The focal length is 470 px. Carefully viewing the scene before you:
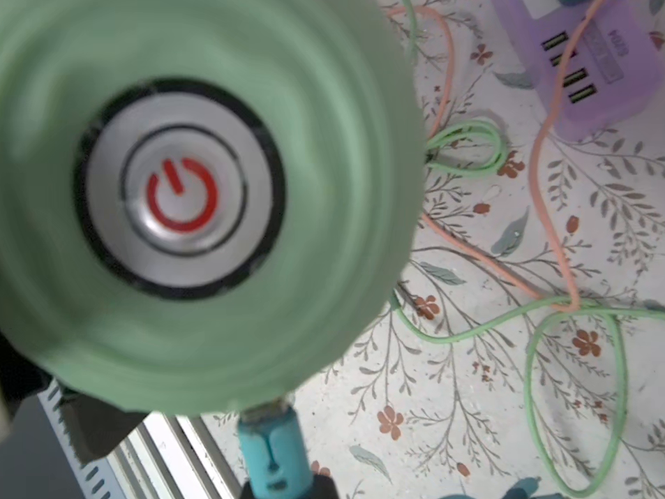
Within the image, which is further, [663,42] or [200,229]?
[663,42]

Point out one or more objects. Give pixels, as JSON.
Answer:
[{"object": "teal cable plug", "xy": [271, 456]}]

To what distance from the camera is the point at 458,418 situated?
11.90 inches

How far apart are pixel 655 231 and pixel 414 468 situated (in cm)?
19.0

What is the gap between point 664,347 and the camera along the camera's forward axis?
0.889 feet

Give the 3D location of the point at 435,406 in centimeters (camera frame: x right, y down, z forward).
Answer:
(6.3, 9.2, 30.7)

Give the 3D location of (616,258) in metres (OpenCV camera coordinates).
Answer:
(0.157, 0.004, 0.280)

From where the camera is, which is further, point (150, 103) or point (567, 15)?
point (567, 15)

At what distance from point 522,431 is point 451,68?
211mm

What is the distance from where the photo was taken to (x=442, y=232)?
0.309 m

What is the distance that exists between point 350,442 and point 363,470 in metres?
0.018

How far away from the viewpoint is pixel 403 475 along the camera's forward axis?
310mm

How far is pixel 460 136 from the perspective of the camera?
30.4cm

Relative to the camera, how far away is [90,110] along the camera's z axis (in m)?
0.058

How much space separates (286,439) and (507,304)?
243mm

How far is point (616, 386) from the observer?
27.7 cm

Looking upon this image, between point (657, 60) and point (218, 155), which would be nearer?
point (218, 155)

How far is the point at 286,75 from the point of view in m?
0.059
